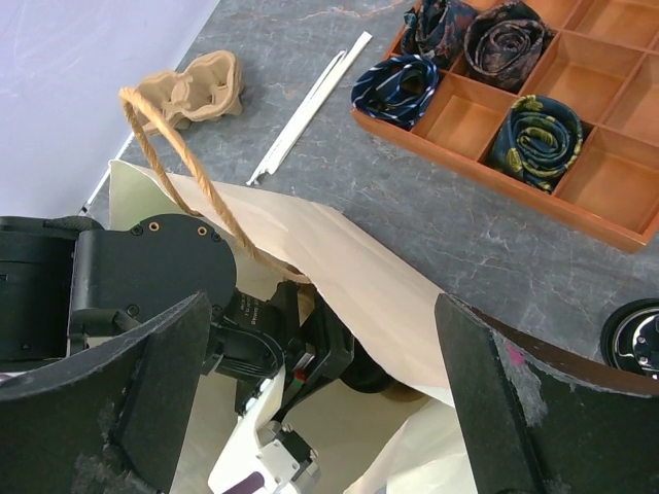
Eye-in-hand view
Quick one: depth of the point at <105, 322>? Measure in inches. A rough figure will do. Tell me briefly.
The z-distance from the camera to the point at <105, 322> is 7 inches.

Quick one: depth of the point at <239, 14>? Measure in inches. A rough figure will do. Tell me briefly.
The z-distance from the camera to the point at <239, 14> is 27 inches.

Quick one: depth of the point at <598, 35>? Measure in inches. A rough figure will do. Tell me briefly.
The z-distance from the camera to the point at <598, 35> is 18 inches.

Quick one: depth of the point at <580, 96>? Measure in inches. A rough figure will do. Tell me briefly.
The z-distance from the camera to the point at <580, 96> is 18 inches.

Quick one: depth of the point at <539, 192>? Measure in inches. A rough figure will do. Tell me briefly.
The z-distance from the camera to the point at <539, 192> is 16 inches.

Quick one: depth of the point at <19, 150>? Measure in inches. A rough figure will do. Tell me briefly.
The z-distance from the camera to the point at <19, 150> is 27 inches.

